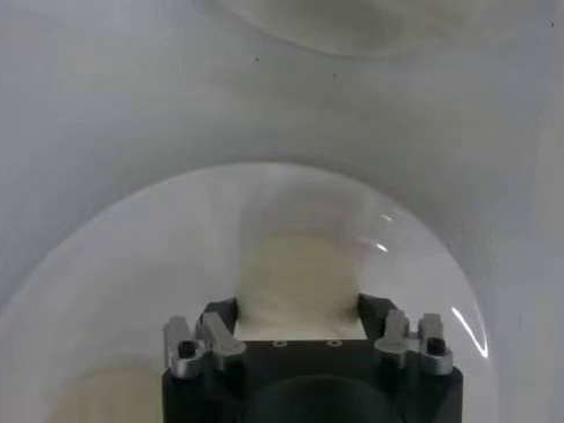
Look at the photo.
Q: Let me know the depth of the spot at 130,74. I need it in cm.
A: 22.0 centimetres.
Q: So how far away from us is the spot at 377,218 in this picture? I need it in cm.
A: 23.1 centimetres.
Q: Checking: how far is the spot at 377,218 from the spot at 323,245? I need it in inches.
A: 1.4 inches.
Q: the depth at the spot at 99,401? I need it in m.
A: 0.214 metres.
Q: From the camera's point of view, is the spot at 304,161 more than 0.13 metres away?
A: Yes.
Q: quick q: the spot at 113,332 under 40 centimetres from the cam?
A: Yes.
